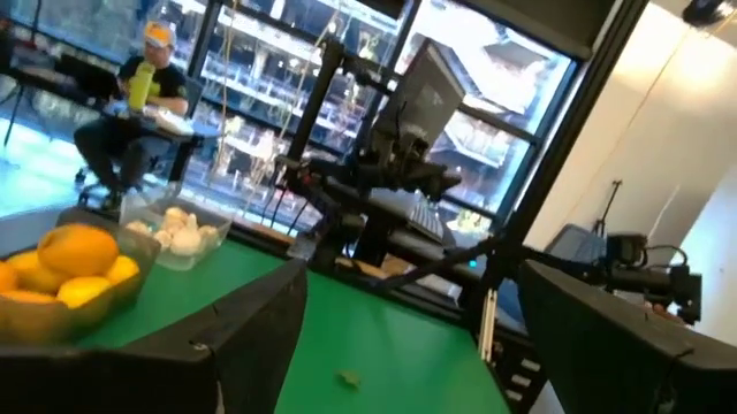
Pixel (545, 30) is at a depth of 316.3 cm.
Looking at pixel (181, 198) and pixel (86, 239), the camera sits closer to pixel (86, 239).
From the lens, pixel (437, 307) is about 85.0 cm away.
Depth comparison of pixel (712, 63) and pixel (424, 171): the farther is pixel (712, 63).
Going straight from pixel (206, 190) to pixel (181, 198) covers 270.4 cm.
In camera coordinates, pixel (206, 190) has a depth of 329.7 cm.
